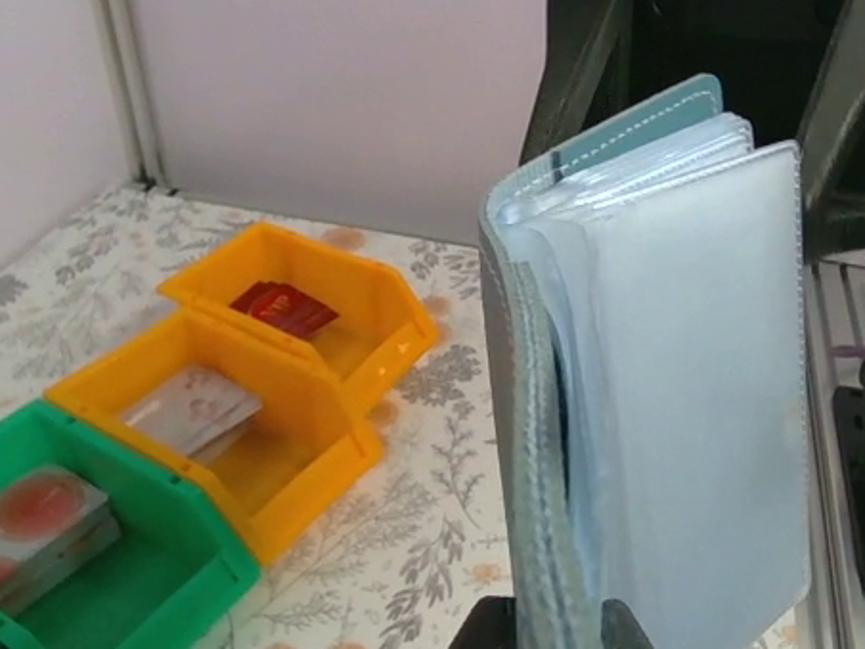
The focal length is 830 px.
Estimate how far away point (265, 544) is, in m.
0.501
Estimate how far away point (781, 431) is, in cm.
15.5
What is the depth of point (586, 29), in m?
0.189
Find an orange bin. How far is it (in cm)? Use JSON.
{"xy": [307, 447], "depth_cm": 59.8}
